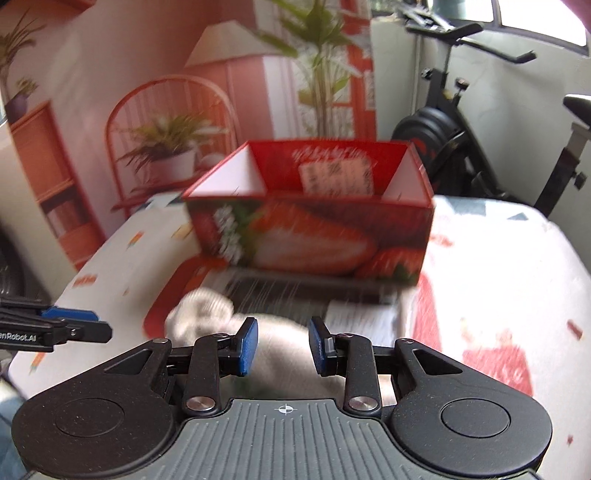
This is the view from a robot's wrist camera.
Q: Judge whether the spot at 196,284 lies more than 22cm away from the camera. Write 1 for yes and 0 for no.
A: 1
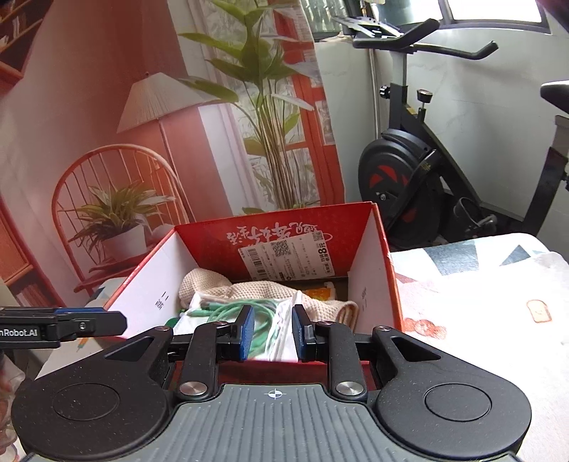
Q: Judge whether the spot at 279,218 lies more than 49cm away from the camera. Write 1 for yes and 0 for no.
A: 0
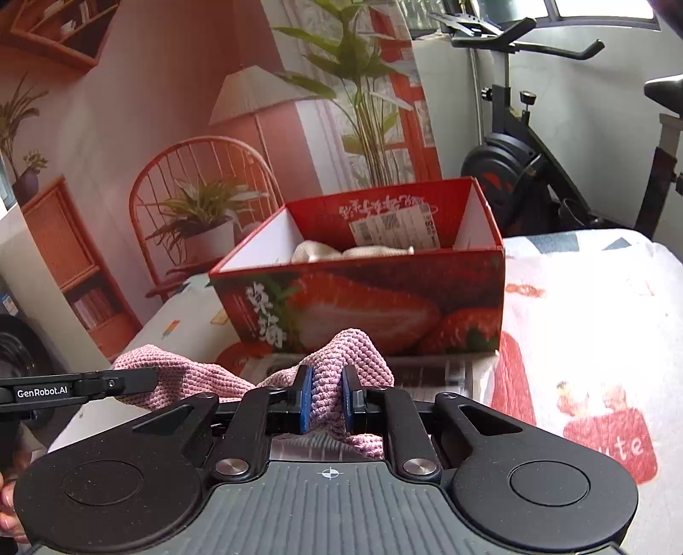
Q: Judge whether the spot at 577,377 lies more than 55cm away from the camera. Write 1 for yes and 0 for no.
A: 0
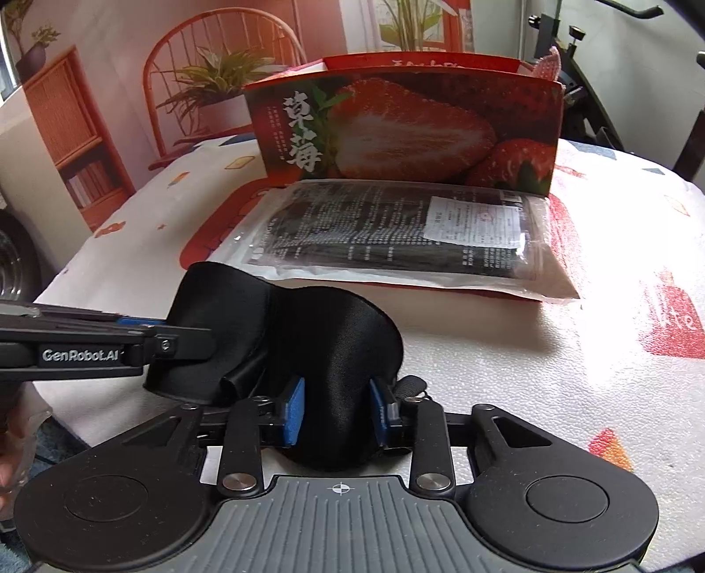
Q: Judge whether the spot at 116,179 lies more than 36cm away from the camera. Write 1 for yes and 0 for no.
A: 1
